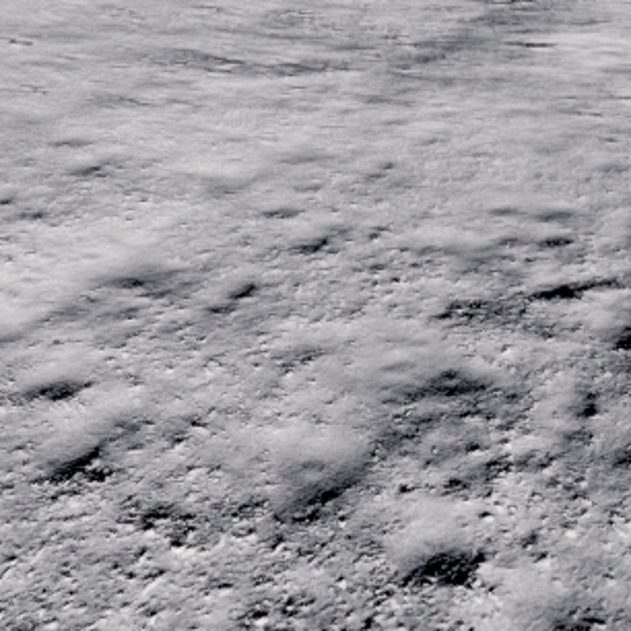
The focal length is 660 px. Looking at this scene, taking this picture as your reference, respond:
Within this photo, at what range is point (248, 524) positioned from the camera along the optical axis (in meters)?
5.64

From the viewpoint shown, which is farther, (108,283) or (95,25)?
(95,25)

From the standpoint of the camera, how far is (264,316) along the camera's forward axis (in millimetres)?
7796

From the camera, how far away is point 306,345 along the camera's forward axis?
290 inches

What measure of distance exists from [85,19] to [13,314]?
465 inches

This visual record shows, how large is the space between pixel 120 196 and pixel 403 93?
268 inches

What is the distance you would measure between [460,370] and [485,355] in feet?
1.25

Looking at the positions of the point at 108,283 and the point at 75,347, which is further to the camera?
the point at 108,283

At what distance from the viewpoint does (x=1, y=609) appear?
5196 millimetres

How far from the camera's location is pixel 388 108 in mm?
13091

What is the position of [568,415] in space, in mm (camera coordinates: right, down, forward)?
(2490, 952, 6413)

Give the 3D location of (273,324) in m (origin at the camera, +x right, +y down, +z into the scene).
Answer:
(-0.45, 0.06, 7.67)

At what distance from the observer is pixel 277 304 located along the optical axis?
26.2ft

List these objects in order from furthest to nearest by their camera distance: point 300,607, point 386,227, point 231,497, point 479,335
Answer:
1. point 386,227
2. point 479,335
3. point 231,497
4. point 300,607

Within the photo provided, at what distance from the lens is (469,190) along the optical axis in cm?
1019

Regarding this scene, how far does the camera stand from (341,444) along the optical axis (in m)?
6.25

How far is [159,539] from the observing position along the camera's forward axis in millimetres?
5576

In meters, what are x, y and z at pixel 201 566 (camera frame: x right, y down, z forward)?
(-0.84, 1.86, 5.37)

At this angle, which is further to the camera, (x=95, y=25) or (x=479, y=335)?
(x=95, y=25)

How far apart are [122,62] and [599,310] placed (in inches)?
455

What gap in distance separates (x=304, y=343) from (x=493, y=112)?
26.3 feet

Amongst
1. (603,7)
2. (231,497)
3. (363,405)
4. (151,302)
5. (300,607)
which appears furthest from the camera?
(603,7)

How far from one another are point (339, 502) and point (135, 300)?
12.3ft
